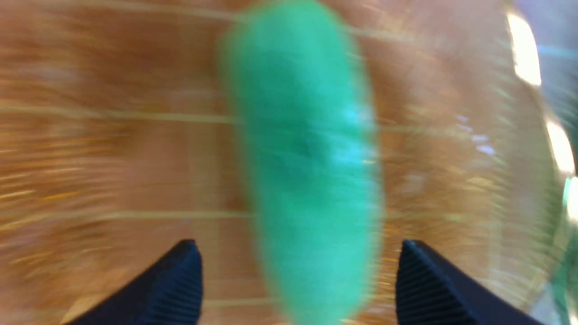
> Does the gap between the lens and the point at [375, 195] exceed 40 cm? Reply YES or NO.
NO
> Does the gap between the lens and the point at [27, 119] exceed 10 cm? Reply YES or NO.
YES
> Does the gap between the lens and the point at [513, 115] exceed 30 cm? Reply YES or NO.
NO
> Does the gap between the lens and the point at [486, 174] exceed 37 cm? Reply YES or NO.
NO
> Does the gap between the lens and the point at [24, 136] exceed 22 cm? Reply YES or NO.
NO
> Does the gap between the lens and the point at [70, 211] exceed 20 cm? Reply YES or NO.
NO
